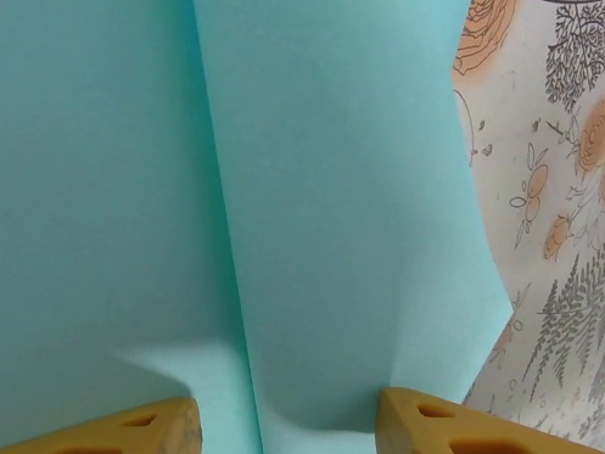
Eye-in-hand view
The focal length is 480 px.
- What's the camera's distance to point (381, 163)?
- about 8.6 centimetres
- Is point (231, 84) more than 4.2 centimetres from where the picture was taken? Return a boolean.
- true
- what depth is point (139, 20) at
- about 6.3 centimetres
